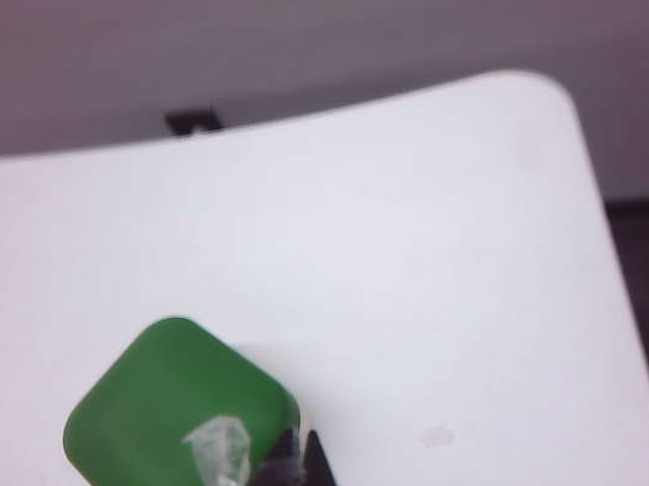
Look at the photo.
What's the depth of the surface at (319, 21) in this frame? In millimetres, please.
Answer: About 716 millimetres from the camera.
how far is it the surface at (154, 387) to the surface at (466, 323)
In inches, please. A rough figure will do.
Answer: Roughly 7 inches in a straight line.
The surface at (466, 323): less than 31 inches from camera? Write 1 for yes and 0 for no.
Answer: 1
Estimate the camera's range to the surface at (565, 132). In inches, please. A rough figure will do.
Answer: It's about 15 inches away.
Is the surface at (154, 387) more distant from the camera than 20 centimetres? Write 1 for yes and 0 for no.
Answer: 1
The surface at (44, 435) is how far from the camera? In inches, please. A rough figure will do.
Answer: 14 inches.
